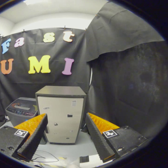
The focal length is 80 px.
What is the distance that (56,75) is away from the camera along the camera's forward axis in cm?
93.8

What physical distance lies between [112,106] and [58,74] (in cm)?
78.8

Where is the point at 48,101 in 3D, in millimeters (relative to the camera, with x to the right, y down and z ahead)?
(-196, 115, 375)

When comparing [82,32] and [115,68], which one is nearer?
[115,68]

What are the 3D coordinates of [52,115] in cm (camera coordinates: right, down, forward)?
(-18.0, 22.0, 38.9)

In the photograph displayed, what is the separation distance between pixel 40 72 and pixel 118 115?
1091 millimetres

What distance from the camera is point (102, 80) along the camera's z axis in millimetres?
858

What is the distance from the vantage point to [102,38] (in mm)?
660

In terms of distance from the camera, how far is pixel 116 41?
1.679ft

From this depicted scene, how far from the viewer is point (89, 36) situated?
0.864 metres

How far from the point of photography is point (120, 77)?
2.052ft

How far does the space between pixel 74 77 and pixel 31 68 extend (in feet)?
1.964

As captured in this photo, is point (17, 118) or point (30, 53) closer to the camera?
point (17, 118)

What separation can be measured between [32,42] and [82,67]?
0.844 metres

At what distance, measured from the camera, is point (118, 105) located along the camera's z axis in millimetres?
650

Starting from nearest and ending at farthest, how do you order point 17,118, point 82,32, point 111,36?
point 17,118 < point 111,36 < point 82,32

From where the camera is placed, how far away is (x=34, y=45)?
0.737 meters

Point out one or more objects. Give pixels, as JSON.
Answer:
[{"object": "thin dark cable", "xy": [47, 161]}]
